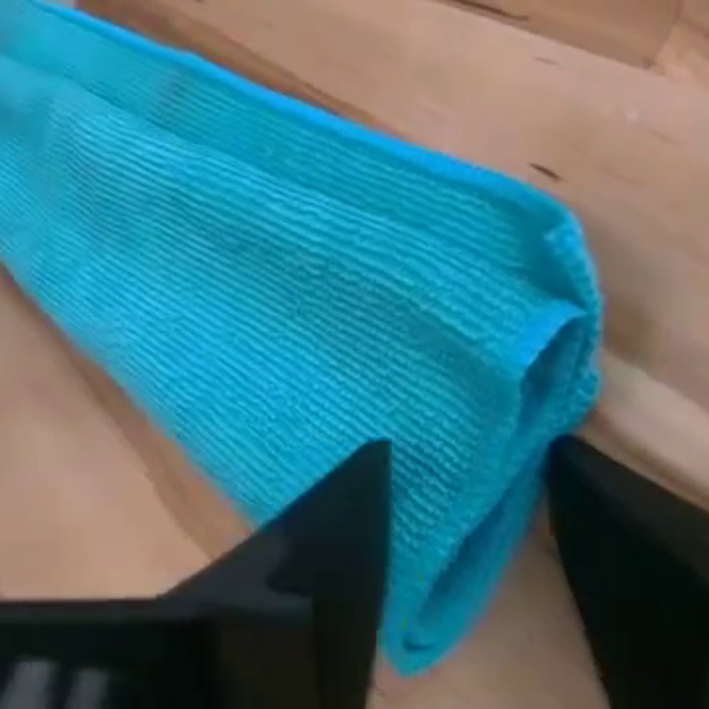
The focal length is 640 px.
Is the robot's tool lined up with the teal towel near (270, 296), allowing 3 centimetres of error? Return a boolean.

False

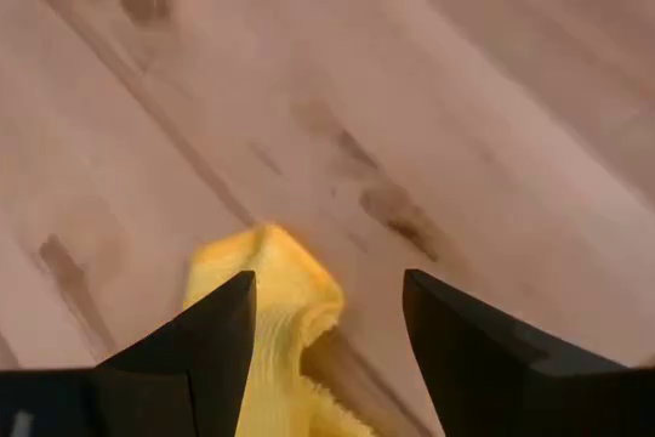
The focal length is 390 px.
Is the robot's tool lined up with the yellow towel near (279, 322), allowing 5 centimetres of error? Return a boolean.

True

